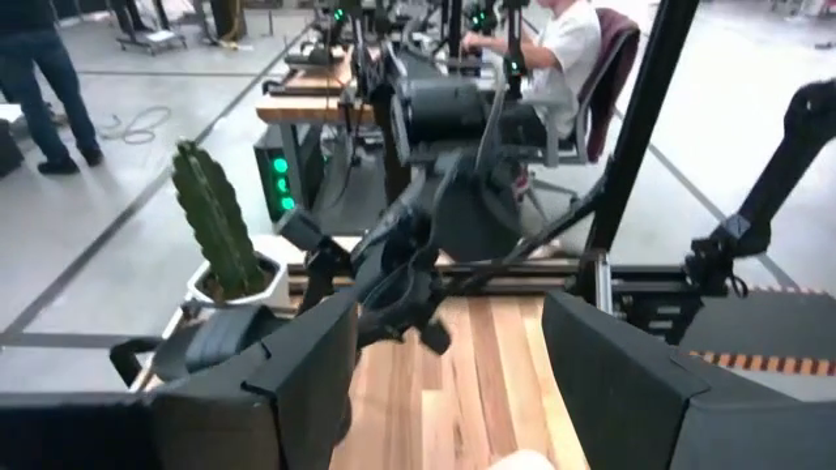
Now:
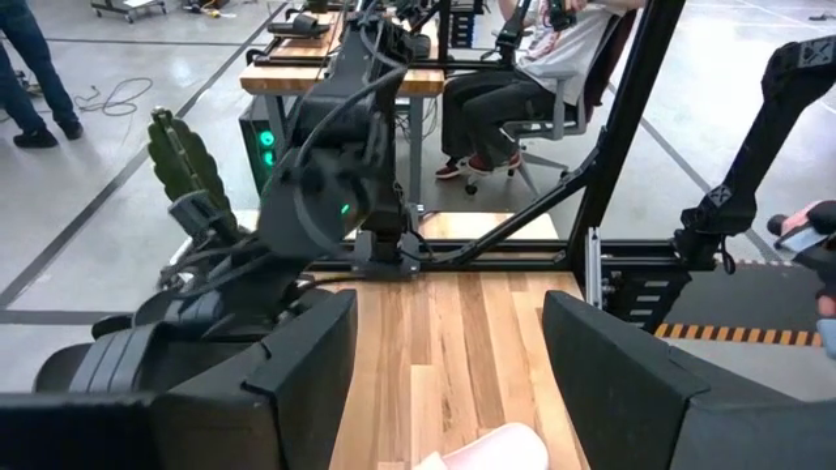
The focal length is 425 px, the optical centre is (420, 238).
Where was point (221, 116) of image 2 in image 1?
[236, 144]
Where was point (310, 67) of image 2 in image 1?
[324, 97]
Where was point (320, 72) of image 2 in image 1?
[332, 101]
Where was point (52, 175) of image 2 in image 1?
[73, 201]
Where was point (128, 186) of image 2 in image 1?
[146, 211]
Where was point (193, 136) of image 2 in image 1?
[215, 165]
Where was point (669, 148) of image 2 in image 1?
[678, 173]
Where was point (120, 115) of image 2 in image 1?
[139, 143]
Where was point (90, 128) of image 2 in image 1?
[110, 155]
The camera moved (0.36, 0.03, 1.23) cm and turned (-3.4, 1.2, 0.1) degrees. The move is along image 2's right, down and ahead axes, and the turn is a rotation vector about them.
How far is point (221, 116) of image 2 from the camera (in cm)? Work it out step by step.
Same point in image 1: (236, 144)
Lens distortion: small
With the camera's turn undone = (236, 144) rotated by (3.4, -1.2, -0.1) degrees = (222, 116)
Parallax in x = 222 - 221 = 1 px, too small to triangulate
Estimated depth: about 327.4 cm
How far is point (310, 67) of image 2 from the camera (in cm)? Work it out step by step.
Same point in image 1: (324, 97)
Lens distortion: small
With the camera's turn undone = (324, 97) rotated by (3.4, -1.2, -0.1) degrees = (312, 68)
Parallax in x = 312 - 310 = 2 px, too small to triangulate
Estimated depth: about 171.9 cm
